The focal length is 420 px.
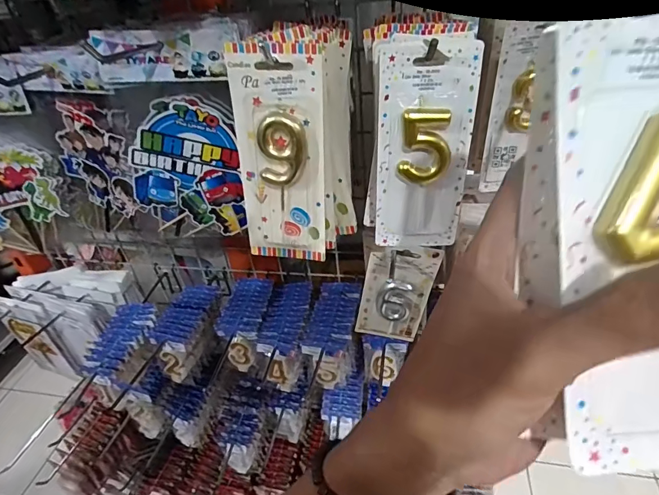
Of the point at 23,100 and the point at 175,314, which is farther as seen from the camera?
the point at 175,314

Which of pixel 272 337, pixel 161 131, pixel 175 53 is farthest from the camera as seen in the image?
pixel 272 337

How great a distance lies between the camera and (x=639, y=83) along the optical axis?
5.36 inches

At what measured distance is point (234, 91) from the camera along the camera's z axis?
313 millimetres

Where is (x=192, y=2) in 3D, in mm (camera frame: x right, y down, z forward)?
(-162, -289, 494)

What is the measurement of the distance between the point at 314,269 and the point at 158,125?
0.375m

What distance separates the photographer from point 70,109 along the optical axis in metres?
0.406

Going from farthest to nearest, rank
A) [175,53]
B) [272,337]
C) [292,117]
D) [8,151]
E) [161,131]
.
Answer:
[272,337]
[8,151]
[161,131]
[175,53]
[292,117]

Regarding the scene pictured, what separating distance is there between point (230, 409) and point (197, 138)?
1.595 ft

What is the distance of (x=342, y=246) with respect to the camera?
0.682 m

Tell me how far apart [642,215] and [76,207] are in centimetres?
54.7

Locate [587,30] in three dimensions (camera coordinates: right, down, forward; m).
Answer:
(0.082, -0.069, 0.134)

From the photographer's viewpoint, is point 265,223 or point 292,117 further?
point 265,223

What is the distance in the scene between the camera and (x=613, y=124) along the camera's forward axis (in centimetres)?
13.8

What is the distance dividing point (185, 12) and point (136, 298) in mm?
504

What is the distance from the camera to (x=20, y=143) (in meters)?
0.446

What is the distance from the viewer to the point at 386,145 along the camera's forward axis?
31.4cm

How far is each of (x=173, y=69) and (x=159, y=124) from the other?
53 mm

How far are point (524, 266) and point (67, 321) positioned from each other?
766 millimetres

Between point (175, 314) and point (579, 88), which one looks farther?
point (175, 314)

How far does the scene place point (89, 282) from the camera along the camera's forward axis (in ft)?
2.520

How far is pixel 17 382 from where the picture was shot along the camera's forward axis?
1756mm

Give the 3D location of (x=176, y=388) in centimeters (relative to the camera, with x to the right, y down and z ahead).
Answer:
(-26.4, 24.4, 72.5)
